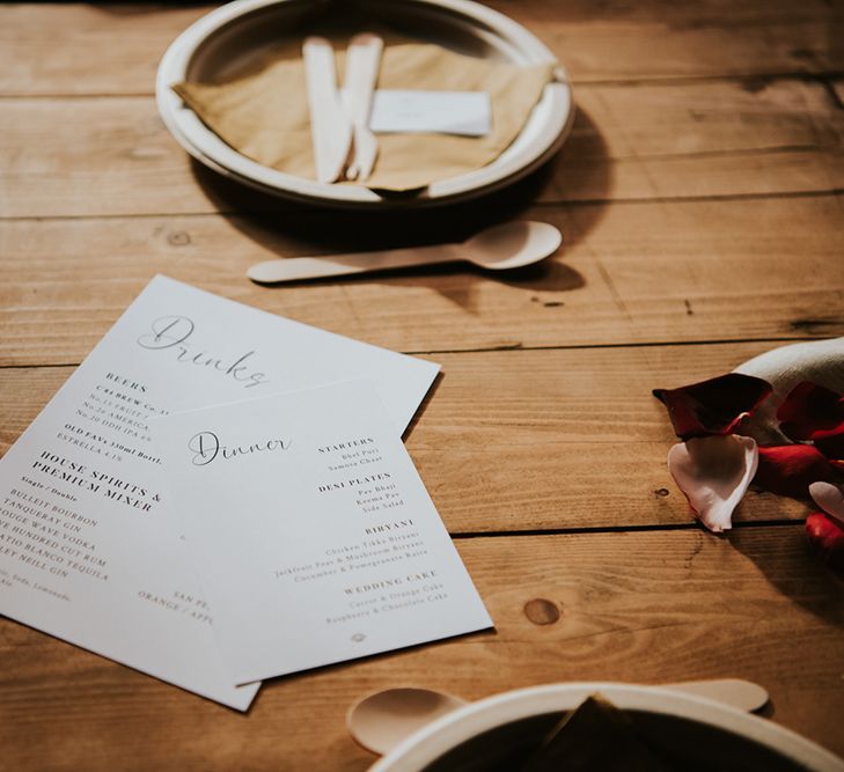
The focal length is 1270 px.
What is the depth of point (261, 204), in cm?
72.4
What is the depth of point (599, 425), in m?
0.621
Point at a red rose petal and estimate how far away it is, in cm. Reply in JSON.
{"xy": [712, 404], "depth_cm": 61.8}
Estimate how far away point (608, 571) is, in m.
0.566
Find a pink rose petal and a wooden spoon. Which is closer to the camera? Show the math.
Pink rose petal: at (714, 475), depth: about 59.7 cm
Wooden spoon: at (471, 251), depth: about 69.4 cm
Compare the depths: 59.7 < 69.4
Answer: pink rose petal
